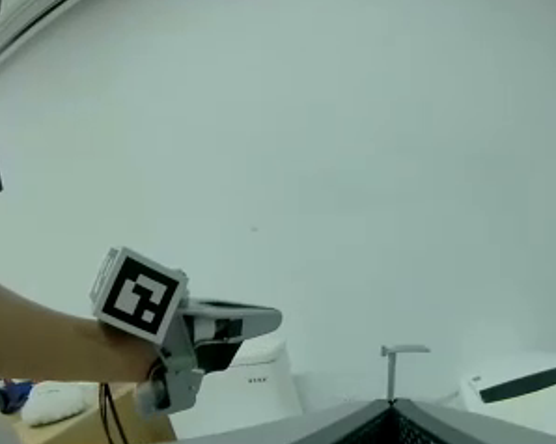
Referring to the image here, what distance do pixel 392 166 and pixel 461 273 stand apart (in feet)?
1.295

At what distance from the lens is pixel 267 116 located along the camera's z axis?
946 mm

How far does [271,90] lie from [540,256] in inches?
41.54

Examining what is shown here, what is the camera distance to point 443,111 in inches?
30.96

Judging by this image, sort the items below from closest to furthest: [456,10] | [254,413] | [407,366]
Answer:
[254,413] → [407,366] → [456,10]

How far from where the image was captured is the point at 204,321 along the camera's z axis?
0.936ft

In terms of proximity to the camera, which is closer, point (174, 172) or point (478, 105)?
point (478, 105)

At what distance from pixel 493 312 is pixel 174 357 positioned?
855mm

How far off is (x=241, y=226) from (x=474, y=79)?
0.922 metres

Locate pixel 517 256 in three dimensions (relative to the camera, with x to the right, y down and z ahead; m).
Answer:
(0.728, 0.090, 0.653)

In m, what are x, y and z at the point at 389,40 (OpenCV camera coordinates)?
(0.331, -0.653, 0.872)

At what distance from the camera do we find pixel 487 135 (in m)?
0.733

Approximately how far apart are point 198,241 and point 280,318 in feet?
2.238

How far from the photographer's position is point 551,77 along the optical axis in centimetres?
68.3

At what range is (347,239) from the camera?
0.819 metres

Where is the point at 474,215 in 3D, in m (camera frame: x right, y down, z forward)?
(0.583, -0.037, 0.715)

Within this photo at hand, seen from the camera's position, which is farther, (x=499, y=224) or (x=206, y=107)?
(x=206, y=107)

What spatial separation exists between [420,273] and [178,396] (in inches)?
27.75

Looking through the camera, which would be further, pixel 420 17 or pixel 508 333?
pixel 420 17

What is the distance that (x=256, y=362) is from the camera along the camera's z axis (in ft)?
2.094

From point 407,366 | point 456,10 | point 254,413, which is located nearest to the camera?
point 254,413

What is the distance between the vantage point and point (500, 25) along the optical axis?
76.7cm

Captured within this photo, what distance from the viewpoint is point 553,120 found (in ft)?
2.182
